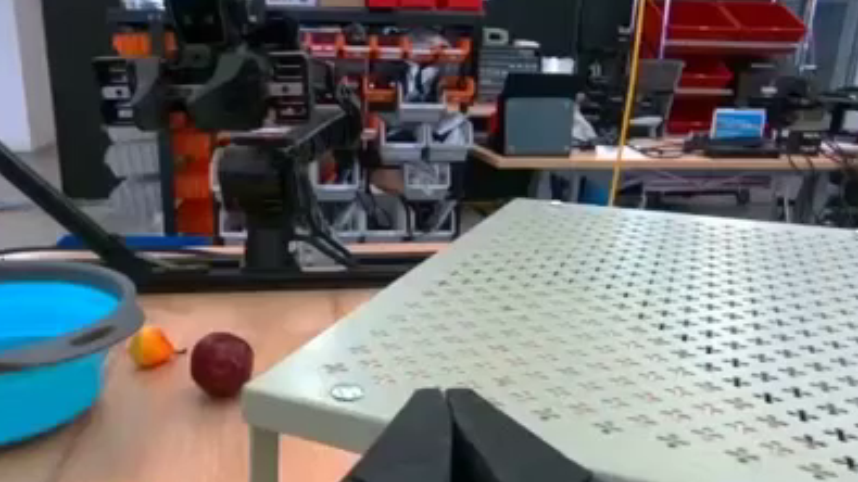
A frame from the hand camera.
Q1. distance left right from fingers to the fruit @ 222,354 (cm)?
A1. left 11.7

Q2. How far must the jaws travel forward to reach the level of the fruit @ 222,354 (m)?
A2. 0.358

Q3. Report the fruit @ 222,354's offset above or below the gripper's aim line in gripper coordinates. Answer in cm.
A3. down 15.9

